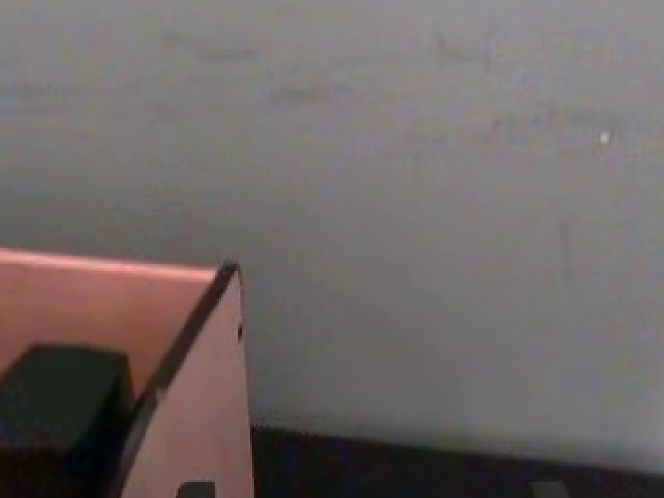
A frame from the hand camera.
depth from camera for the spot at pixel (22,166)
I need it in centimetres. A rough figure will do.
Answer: Approximately 35 cm
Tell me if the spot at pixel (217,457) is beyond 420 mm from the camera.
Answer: Nope
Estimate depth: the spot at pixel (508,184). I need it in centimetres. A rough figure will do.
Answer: Approximately 32 cm
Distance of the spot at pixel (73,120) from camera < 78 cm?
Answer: Yep
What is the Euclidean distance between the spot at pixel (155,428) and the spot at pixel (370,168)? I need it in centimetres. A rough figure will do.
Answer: Approximately 17 cm
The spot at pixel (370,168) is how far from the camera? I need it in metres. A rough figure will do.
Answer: Approximately 0.32 m
